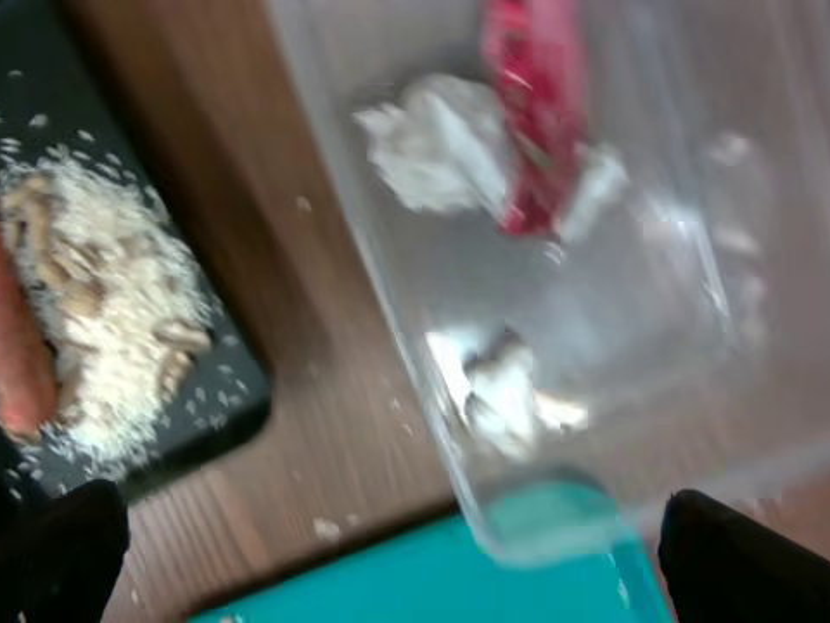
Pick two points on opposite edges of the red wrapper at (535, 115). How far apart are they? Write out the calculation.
Real size ~ 3.5 cm
Edge pixels: (505, 118), (584, 112)
Size in the image = sqrt((584 - 505)**2 + (118 - 112)**2) = 79 px
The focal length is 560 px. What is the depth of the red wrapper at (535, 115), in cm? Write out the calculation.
Distance = focal length * real size / size in the image = 560 * 3.5 / 79 = 24.8 cm
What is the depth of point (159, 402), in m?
0.31
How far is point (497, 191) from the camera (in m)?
0.27
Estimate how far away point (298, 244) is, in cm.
30.7
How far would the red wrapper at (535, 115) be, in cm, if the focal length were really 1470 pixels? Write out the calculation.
Distance = focal length * real size / size in the image = 1470 * 3.5 / 79 = 65.1 cm
